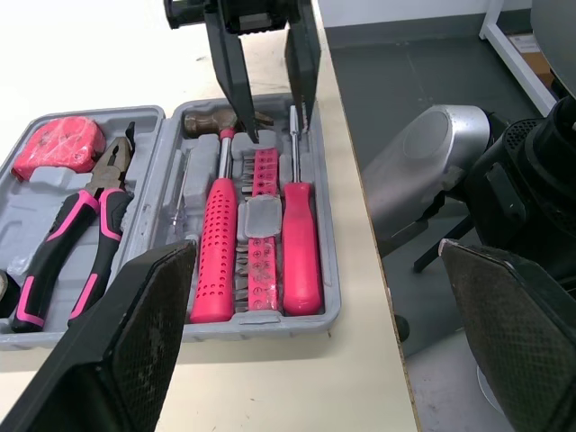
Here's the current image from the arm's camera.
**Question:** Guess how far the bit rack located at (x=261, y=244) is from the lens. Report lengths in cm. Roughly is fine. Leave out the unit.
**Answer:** 21

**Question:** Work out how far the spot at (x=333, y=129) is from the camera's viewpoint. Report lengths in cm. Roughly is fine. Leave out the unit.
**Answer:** 29

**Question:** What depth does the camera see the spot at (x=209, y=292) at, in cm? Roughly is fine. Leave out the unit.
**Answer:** 19

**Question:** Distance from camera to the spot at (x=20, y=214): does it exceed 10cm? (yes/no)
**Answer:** Yes

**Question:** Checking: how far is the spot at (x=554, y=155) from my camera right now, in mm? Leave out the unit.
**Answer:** 234

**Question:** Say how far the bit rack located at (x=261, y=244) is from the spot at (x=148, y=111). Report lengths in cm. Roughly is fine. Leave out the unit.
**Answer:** 17

